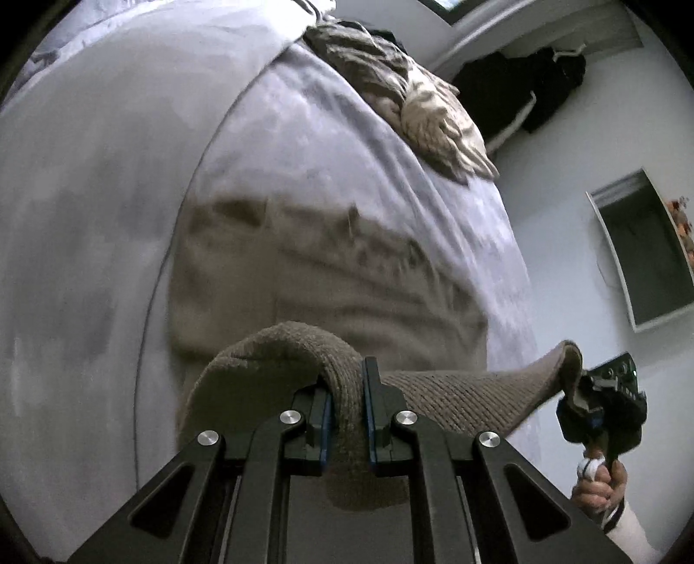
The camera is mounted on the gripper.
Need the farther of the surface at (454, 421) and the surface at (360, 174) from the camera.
surface at (360, 174)
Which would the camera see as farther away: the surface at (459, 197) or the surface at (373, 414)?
surface at (459, 197)
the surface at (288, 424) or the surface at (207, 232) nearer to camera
surface at (288, 424)
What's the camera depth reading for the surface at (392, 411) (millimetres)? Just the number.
82
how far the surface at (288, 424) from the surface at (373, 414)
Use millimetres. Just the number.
26
